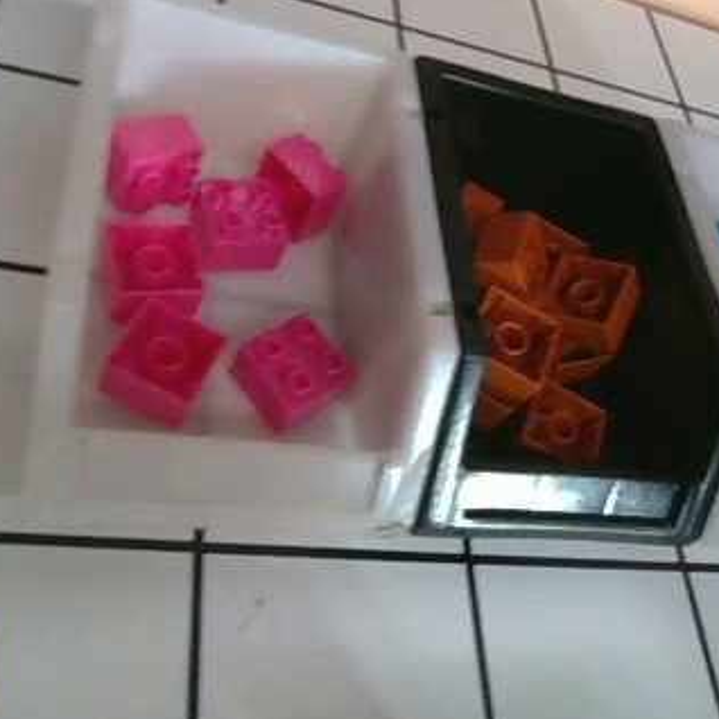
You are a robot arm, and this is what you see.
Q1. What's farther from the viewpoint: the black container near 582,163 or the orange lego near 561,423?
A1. the black container

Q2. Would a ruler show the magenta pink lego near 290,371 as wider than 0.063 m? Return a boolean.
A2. false

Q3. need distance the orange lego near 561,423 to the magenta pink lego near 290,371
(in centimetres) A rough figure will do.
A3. roughly 11 cm

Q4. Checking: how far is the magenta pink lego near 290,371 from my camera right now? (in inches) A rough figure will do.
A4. roughly 12 in

